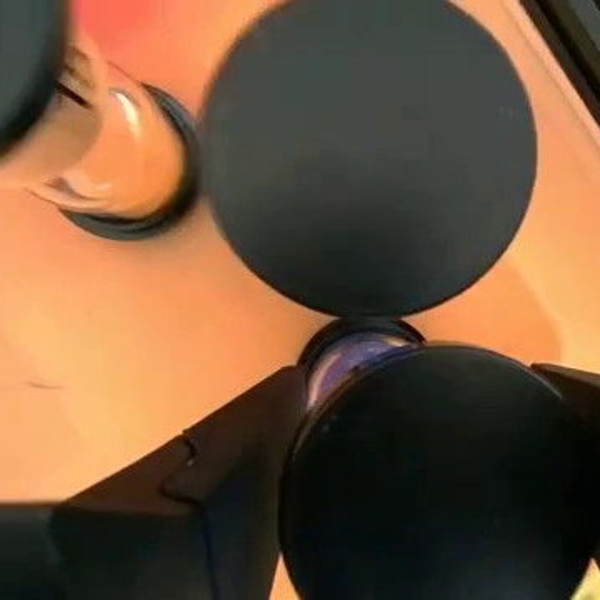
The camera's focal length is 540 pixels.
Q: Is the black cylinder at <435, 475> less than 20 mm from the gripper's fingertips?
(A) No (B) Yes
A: A
